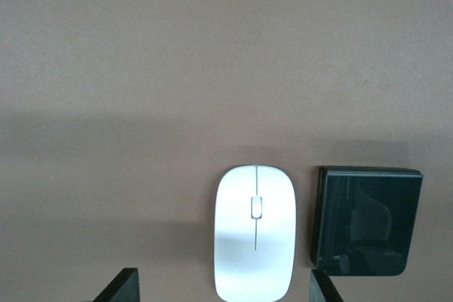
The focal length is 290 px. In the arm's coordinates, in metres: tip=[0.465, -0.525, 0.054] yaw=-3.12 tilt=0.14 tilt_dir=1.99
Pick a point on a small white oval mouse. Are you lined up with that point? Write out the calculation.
Small white oval mouse: pixel (255, 233)
Spot straight below the gripper: (224, 254)
Gap right in the image ≈ 0.020 m
Gap up in the image ≈ 0.017 m
Image right, in the arm's axes = (cos(yaw), sin(yaw)) = (cos(-3.12), sin(-3.12)) = (-1.000, -0.022)
Image up, in the arm's axes = (-sin(yaw), cos(yaw)) = (0.022, -1.000)
Move = gap right · image right + gap up · image up = 0.020 · (-1.000, -0.022) + 0.017 · (0.022, -1.000) = (-0.020, -0.017) m
Target = tip + move = (0.465, -0.525) + (-0.020, -0.017) = (0.445, -0.542) m
Length of the move = √((-0.020)² + (-0.017)²) = 0.026 m
Lined up (within 0.02 m)? 0.026 ≥ 0.02, so no
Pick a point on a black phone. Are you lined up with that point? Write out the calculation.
Black phone: pixel (367, 220)
Spot straight below the gripper: (224, 254)
Gap right in the image ≈ 0.103 m
Gap up in the image ≈ 0.018 m
Image right, in the arm's axes = (cos(yaw), sin(yaw)) = (cos(-3.12), sin(-3.12)) = (-1.000, -0.022)
Image up, in the arm's axes = (-sin(yaw), cos(yaw)) = (0.022, -1.000)
Move = gap right · image right + gap up · image up = 0.103 · (-1.000, -0.022) + 0.018 · (0.022, -1.000) = (-0.103, -0.020) m
Target = tip + move = (0.465, -0.525) + (-0.103, -0.020) = (0.362, -0.545) m
Length of the move = √((-0.103)² + (-0.020)²) = 0.105 m
Lined up (within 0.02 m)? 0.105 ≥ 0.02, so no
